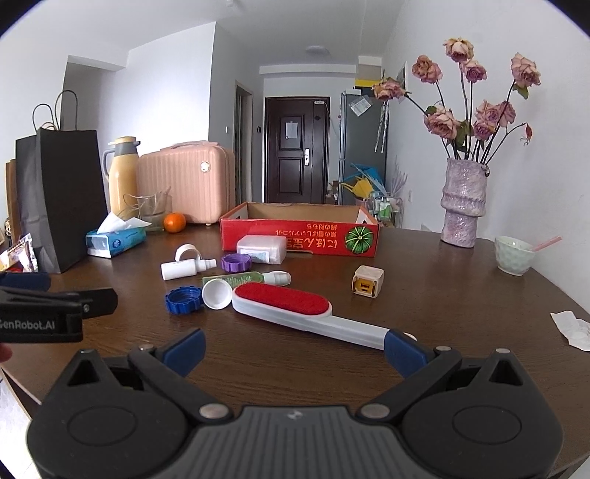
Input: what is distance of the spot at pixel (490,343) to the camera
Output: The spot at pixel (490,343) sits about 27.8 cm away.
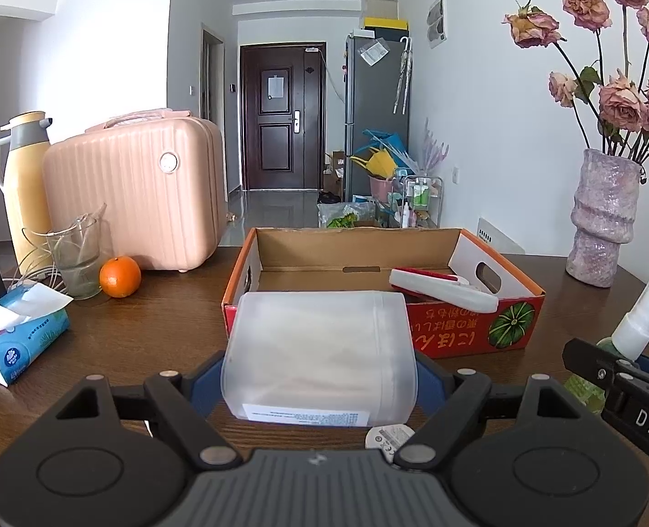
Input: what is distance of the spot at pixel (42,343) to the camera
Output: The spot at pixel (42,343) sits about 28.6 cm away.
